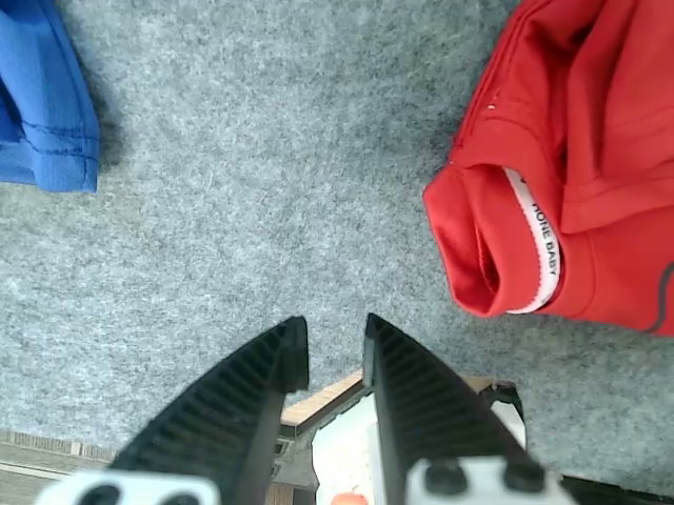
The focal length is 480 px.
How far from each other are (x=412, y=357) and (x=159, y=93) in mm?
92

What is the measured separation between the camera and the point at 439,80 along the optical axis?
0.131 m

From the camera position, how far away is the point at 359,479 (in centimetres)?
18.6

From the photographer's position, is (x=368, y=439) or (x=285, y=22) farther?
(x=368, y=439)

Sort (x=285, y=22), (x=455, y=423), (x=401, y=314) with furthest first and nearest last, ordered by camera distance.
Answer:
1. (x=401, y=314)
2. (x=285, y=22)
3. (x=455, y=423)

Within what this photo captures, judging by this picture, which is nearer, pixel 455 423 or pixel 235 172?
pixel 455 423

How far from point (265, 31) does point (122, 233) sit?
0.240 feet

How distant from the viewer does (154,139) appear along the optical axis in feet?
0.432

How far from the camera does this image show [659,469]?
0.250 meters

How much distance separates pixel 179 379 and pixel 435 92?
134 mm

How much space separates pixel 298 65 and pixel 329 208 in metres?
0.043

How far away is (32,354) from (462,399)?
0.149m

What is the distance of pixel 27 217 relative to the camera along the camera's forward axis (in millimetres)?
140

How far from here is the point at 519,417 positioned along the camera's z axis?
7.85 inches

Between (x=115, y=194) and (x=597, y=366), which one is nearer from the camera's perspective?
(x=115, y=194)

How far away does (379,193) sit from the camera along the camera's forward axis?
0.483 ft

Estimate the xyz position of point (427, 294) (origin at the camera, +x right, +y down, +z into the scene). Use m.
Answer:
(0.035, 0.016, 0.170)

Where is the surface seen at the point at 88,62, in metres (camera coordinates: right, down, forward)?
(-0.059, -0.046, 0.119)

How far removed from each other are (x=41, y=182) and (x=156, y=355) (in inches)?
3.04

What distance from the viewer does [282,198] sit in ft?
0.475

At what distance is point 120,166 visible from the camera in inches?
5.31

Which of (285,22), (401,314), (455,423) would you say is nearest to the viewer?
(455,423)

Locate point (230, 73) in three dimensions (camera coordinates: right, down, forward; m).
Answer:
(-0.025, -0.045, 0.124)
